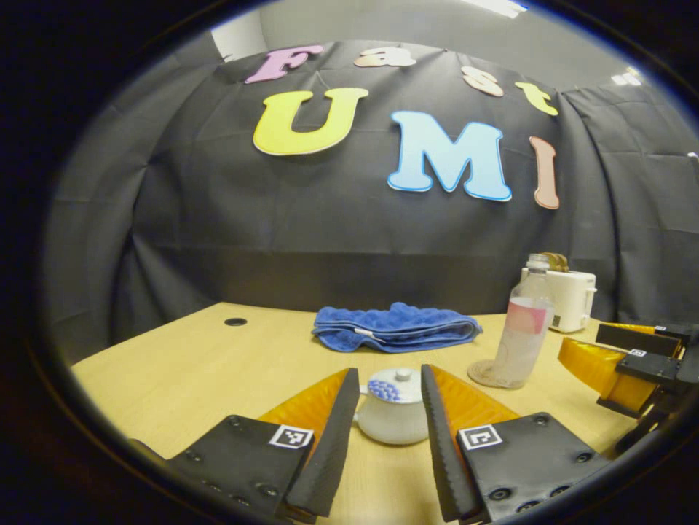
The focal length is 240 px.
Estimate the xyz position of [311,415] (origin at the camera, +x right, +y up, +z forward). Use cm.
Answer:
(-2.1, -7.7, 8.3)

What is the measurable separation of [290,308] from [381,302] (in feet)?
0.84

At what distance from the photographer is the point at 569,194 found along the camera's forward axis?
507 mm

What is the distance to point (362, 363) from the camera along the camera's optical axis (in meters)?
0.35

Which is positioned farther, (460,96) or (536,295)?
(460,96)

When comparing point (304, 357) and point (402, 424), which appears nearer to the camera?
point (402, 424)

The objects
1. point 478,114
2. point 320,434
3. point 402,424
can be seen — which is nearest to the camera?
point 320,434

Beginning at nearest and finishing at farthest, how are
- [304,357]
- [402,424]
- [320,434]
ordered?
[320,434]
[402,424]
[304,357]

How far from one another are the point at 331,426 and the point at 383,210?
0.57 m

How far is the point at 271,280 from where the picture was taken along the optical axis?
0.62 meters

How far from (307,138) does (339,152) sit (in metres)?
0.11

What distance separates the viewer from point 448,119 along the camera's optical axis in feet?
1.83

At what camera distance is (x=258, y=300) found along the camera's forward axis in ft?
2.06

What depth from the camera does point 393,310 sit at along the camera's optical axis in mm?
506

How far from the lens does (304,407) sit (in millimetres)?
90

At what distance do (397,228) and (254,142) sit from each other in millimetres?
521

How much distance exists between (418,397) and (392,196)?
1.776 ft

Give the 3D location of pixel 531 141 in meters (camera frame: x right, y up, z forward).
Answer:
(0.593, 0.488, 0.509)

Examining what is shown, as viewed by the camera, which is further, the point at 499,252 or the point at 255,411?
the point at 499,252

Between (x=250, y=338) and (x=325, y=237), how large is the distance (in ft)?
1.09

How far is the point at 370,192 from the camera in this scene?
1.925 ft

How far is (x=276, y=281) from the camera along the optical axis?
0.61 meters

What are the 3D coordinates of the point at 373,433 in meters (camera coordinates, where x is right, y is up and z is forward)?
(0.013, -0.177, 0.158)
